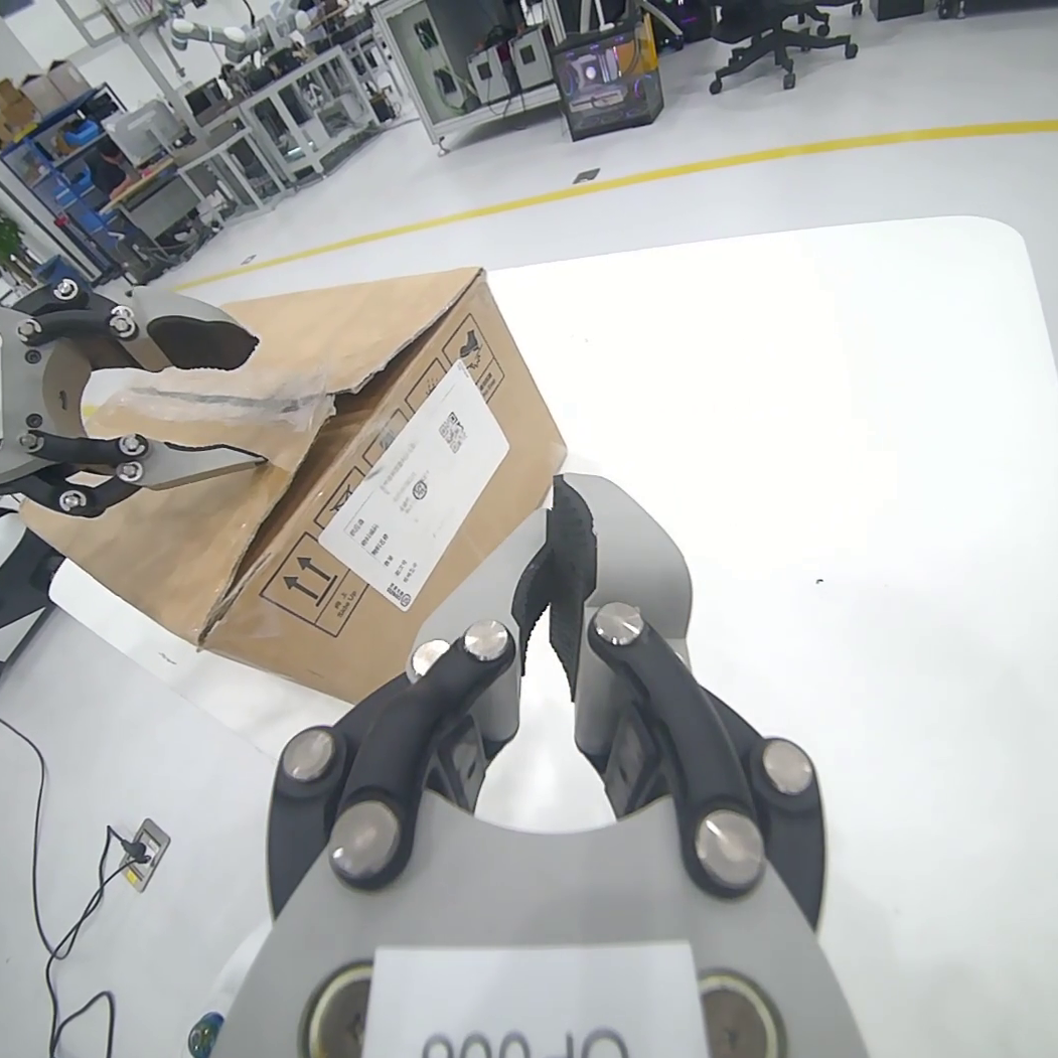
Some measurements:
The longest side of the white label at pixel [391, 533] is approximately one hundred twenty-five millimetres.
Of the box at pixel [230, 563] and the white label at pixel [391, 533], the more remote from the camera is the white label.
The actual distance between the box at pixel [230, 563] and the white label at pixel [391, 533] is close to seventy-seven millimetres.
